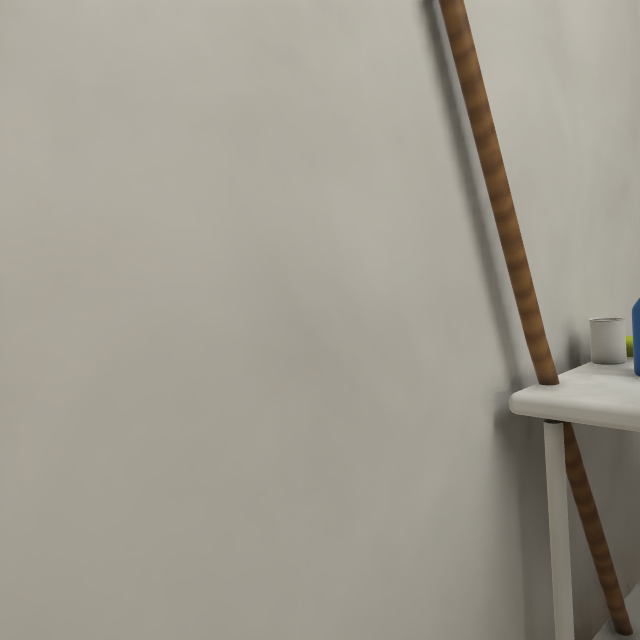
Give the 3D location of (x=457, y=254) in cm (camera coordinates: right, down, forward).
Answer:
(21.0, -10.0, 79.7)

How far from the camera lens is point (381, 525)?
68.6 cm

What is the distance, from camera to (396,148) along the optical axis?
27.75 inches

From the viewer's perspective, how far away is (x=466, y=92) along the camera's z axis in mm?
752

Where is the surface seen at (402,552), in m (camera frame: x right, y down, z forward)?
(0.113, 0.317, 0.713)

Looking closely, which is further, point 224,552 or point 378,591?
point 378,591

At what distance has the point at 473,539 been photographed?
82.6 cm

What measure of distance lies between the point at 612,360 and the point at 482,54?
1.945 ft

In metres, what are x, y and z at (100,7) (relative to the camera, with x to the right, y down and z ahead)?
(-0.189, -0.269, 0.451)

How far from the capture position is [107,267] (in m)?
0.455

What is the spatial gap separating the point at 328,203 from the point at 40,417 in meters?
0.379

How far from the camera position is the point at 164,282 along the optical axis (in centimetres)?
48.9

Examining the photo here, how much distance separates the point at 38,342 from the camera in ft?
1.376

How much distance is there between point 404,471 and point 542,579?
484 mm

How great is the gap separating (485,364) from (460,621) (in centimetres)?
39.7

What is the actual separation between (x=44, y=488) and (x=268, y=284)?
281 mm

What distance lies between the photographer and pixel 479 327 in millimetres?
837

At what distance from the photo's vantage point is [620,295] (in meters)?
1.228

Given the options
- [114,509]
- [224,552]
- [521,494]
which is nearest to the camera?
[114,509]

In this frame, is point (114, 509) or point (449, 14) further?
point (449, 14)

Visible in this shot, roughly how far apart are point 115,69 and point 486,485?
0.772 m

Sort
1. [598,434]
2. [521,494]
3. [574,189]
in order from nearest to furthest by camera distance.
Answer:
1. [521,494]
2. [574,189]
3. [598,434]

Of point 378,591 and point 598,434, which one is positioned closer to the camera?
point 378,591
